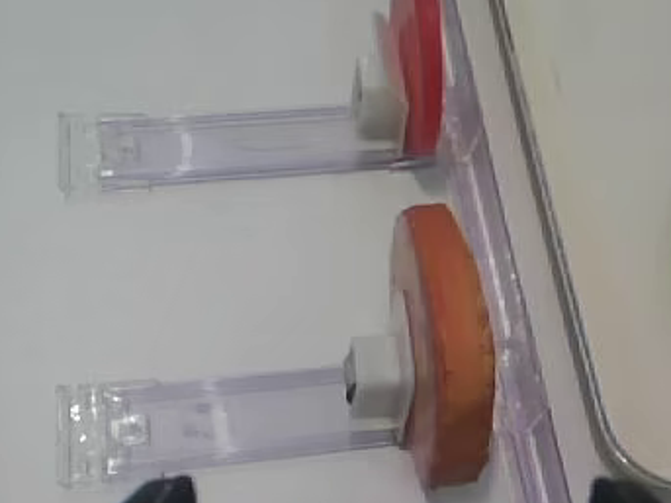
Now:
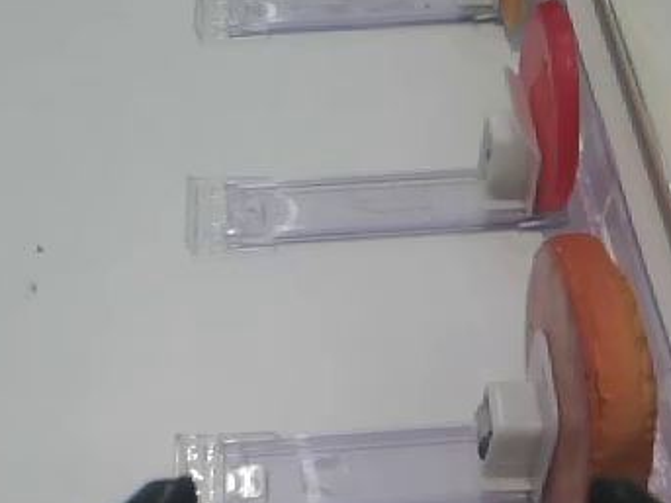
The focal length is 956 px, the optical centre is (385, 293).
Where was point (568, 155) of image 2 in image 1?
[433, 102]
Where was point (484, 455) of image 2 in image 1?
[351, 400]
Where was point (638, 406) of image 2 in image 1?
[478, 377]
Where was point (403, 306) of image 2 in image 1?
[278, 249]
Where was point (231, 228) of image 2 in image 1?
[106, 169]
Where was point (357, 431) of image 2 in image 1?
[233, 375]
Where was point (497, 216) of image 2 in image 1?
[370, 156]
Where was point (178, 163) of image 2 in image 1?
[48, 97]
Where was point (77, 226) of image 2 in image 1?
out of view
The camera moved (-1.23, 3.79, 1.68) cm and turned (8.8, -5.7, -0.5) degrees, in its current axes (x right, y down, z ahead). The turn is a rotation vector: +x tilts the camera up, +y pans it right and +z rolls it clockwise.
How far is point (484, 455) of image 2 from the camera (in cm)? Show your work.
Same point in image 1: (351, 400)
Lens distortion: small
Without the rotation = (351, 400) rotated by (-8.8, 5.7, 0.5) degrees = (445, 553)
Parallax in y = 553 - 455 = 98 px
Pixels from centre = 553 - 293 = 260 px
Depth = (focal length × move down - pixels from centre × move ahead) / parallax = (956 × 3.79 - 260 × 1.68) / 98 = (3623.24 - 436.8) / 98 = 3186.44 / 98 = 32.5 cm
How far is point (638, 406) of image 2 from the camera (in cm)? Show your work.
Same point in image 1: (478, 377)
Lens distortion: small
Without the rotation = (478, 377) rotated by (-8.8, 5.7, 0.5) degrees = (578, 532)
Parallax in y = 532 - 406 = 126 px
Pixels from centre = 532 - 293 = 239 px
Depth = (focal length × move down - pixels from centre × move ahead) / parallax = (956 × 3.79 - 239 × 1.68) / 126 = (3623.24 - 401.52) / 126 = 3221.72 / 126 = 25.6 cm
